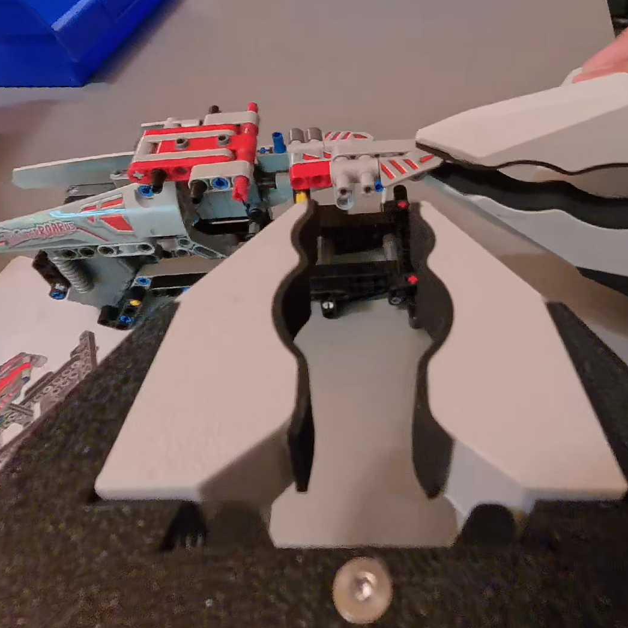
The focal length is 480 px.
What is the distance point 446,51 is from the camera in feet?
1.116

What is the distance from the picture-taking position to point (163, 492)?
0.226 ft

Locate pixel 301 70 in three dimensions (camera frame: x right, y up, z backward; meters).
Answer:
(-0.008, 0.196, -0.366)

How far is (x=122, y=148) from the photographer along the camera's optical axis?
35.7 cm

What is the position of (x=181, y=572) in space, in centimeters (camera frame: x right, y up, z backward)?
(-1.3, -2.7, -5.7)

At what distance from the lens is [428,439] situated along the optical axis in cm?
7.6

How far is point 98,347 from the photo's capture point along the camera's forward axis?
0.264m

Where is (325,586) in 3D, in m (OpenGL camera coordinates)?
(0.002, -0.028, -0.054)

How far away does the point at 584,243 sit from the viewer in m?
0.147

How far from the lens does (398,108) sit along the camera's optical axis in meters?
0.317

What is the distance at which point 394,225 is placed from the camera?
23.5cm

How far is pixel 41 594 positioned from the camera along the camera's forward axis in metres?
0.061
